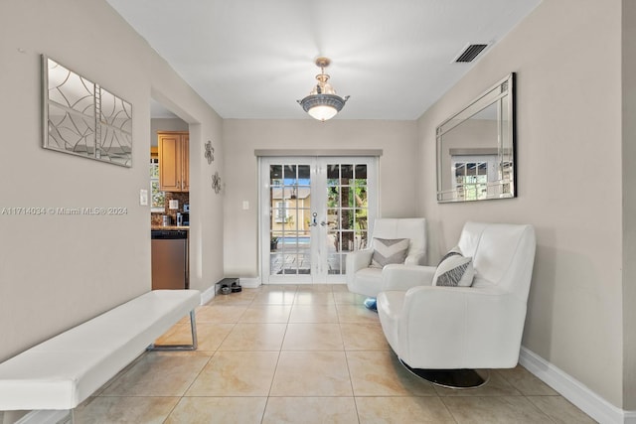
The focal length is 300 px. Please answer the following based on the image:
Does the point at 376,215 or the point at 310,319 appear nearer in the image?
the point at 310,319

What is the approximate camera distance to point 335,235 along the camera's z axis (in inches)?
172

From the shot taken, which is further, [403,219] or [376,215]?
[376,215]

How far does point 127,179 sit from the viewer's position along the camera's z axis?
81.6 inches

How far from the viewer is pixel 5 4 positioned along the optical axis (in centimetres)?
128

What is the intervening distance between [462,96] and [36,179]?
331cm

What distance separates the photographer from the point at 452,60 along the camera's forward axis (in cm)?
258

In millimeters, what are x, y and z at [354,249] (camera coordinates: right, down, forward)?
(537, 560, 4398)

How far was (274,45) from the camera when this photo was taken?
92.0 inches

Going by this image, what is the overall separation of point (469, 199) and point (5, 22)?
318 centimetres

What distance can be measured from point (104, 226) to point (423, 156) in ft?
11.7

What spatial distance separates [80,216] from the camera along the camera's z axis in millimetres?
1668

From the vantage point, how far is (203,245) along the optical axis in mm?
3379

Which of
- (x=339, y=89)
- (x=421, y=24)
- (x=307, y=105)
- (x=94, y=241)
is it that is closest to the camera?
(x=94, y=241)

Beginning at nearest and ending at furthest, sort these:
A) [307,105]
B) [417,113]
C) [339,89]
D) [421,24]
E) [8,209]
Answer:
1. [8,209]
2. [421,24]
3. [307,105]
4. [339,89]
5. [417,113]

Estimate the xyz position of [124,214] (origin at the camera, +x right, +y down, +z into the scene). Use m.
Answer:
(-1.33, 0.02, 2.04)

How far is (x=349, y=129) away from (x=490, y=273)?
9.41 ft

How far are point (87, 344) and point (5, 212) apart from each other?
0.68 meters

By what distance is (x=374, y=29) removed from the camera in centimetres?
215

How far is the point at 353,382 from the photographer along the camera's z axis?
187cm

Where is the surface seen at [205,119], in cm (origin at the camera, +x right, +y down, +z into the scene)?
(-133, -109, 351)

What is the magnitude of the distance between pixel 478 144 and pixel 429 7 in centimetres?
121

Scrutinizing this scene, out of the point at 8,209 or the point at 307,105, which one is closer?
the point at 8,209
